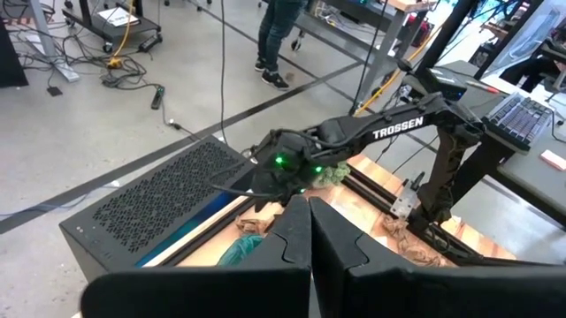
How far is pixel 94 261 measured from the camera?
750 millimetres

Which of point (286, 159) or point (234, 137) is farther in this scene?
point (234, 137)

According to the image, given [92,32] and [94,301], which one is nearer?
[94,301]

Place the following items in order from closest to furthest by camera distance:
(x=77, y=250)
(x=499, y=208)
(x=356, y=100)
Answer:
(x=77, y=250) → (x=499, y=208) → (x=356, y=100)

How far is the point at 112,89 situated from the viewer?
7.045ft

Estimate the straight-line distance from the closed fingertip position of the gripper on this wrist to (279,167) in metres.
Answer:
0.426

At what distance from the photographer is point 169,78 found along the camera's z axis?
244.0 cm

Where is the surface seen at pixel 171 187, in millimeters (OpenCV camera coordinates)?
(-387, 88, 968)

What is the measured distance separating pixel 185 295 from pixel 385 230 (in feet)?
2.760

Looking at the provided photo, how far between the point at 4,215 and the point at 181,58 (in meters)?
1.892

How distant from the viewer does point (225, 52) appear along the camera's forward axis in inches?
119.48

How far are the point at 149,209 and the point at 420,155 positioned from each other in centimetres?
233.9

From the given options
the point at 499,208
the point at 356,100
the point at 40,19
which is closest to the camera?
the point at 40,19

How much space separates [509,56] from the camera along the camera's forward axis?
894 millimetres

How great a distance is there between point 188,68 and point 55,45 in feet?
3.259

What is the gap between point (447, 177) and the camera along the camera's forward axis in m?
0.661

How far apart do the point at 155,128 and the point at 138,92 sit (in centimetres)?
46.1

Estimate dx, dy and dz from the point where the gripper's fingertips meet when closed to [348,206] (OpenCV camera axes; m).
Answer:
(0.175, 0.111, 0.724)

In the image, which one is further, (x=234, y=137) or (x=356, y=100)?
(x=356, y=100)

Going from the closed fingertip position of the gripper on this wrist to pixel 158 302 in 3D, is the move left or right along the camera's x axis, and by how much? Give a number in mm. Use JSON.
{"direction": "left", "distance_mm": 26}

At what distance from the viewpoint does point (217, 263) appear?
613mm

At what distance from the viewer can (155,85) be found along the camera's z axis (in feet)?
7.607

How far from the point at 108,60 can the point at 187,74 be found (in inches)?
25.02

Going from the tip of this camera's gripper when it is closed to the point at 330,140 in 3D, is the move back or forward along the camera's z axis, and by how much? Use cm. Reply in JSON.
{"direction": "forward", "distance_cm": 41.6}

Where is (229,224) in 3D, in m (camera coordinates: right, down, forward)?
(-0.135, 0.153, 0.693)

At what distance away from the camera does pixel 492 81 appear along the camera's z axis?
1134 millimetres

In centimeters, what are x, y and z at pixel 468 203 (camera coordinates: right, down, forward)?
(142.7, 32.7, 221.2)
